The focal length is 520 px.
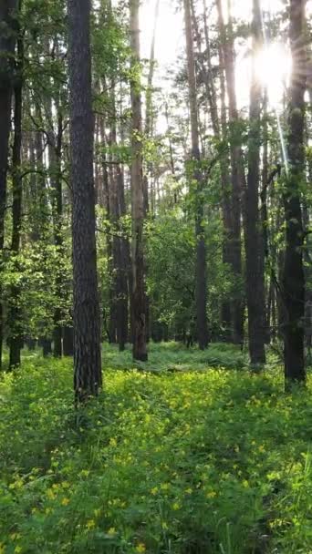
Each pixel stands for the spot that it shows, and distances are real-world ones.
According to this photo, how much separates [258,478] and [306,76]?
6.64 meters

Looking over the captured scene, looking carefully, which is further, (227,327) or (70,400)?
(227,327)

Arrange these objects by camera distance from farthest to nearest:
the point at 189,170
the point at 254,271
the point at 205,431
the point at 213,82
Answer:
the point at 213,82 > the point at 254,271 > the point at 189,170 > the point at 205,431

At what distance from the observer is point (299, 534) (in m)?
3.46

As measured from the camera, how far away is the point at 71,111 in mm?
7918

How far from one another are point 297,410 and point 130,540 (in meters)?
3.54

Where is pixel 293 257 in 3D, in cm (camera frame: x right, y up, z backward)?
(230, 33, -877)

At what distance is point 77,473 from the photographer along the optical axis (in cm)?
487

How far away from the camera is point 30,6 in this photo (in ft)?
38.4

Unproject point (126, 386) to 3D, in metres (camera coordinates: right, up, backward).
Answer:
(-0.49, -1.80, -8.59)

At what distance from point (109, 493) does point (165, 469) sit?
0.77 m

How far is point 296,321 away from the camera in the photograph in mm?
8664

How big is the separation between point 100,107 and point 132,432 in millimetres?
9302

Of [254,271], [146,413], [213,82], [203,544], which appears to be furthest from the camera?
[213,82]

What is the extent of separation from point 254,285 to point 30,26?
7.95 m

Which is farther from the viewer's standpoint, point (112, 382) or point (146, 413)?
point (112, 382)

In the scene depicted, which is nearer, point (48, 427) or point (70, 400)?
point (48, 427)

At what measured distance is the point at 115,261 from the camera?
28.9m

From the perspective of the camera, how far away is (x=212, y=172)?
9.17 meters

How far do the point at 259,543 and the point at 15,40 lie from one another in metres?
11.5

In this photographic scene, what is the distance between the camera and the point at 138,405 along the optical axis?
24.3ft

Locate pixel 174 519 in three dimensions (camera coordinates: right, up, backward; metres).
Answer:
(0.13, -1.74, -3.76)

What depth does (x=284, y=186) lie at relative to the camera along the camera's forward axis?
7887mm
